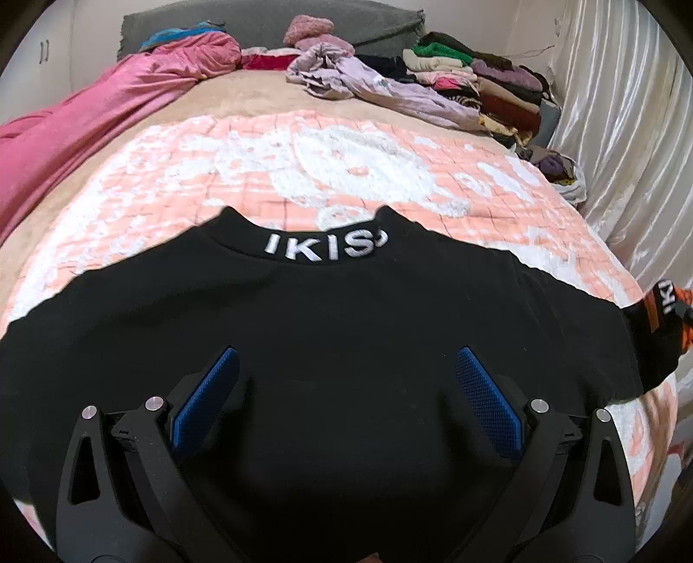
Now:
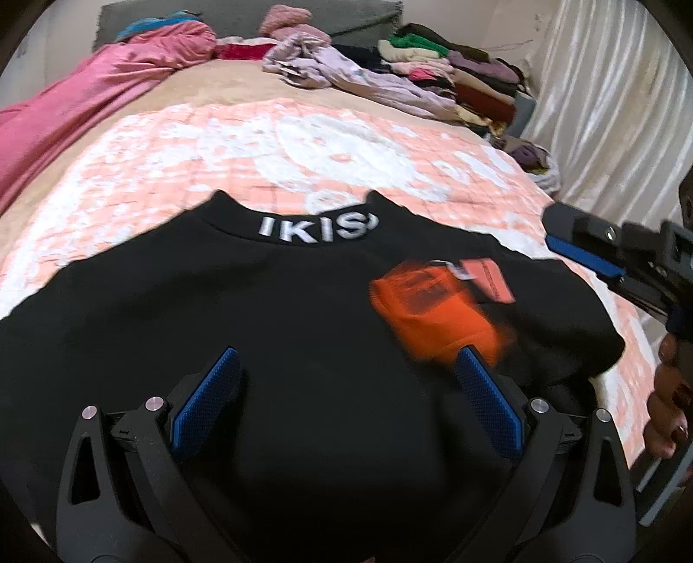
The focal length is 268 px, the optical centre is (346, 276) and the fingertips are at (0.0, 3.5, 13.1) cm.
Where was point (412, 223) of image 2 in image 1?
[424, 239]
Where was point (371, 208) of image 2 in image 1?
[380, 225]
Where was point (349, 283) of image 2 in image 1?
[355, 300]
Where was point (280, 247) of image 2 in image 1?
[285, 265]
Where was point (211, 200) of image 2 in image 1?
[219, 217]
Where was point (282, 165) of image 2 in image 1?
[297, 179]
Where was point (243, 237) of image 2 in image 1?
[248, 254]
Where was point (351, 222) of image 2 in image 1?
[358, 240]
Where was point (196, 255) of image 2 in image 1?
[201, 271]
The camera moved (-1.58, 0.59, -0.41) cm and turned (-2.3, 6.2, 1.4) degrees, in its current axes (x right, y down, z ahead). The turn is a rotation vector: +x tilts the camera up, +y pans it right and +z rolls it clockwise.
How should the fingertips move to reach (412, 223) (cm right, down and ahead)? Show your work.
In image 1: (424, 239)
Lens distortion: small
With the camera's turn undone = (424, 239) rotated by (2.3, -6.2, -1.4) degrees = (393, 228)
Disparity in x = 393 − 412 = -19 px
Pixels from centre = 393 − 346 = 47 px
Depth = (focal length × move right − pixels from centre × move ahead) ÷ disparity = (268 × (-1.58) − 47 × (-0.41)) ÷ (-19) = (-423.44 − (-19.27)) ÷ (-19) = -404.17 ÷ (-19) = 21.3 cm
Right of the camera ≈ 5.5 cm
Down from the camera ≈ -4.4 cm
From the fingertips = (right, down, depth) − fingertips = (5.5, -4.4, 21.3) − (0.0, 3.5, 13.1) = (5.5, -7.9, 8.2) cm
Between the fingers? no
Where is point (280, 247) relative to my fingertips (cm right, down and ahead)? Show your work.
In image 1: (285, 265)
Lens distortion: small
With the camera's turn undone = (285, 265) rotated by (2.3, -6.2, -1.4) degrees = (253, 256)
Disparity in x = 253 − 280 = -27 px
Pixels from centre = 253 − 346 = -93 px
Depth = (focal length × move right − pixels from centre × move ahead) ÷ disparity = (268 × (-1.58) − (-93) × (-0.41)) ÷ (-27) = (-423.44 − 38.13) ÷ (-27) = -461.57 ÷ (-27) = 17.1 cm
Right of the camera = (x − centre x) × depth ÷ focal length = (280 − 346) × 17.1 ÷ 268 = -4.2 cm
Down from the camera = (y − centre y) × depth ÷ focal length = (247 − 276) × 17.1 ÷ 268 = -1.9 cm
From the fingertips = (right, down, depth) − fingertips = (-4.2, -1.9, 17.1) − (0.0, 3.5, 13.1) = (-4.2, -5.4, 4.0) cm
Between the fingers? no
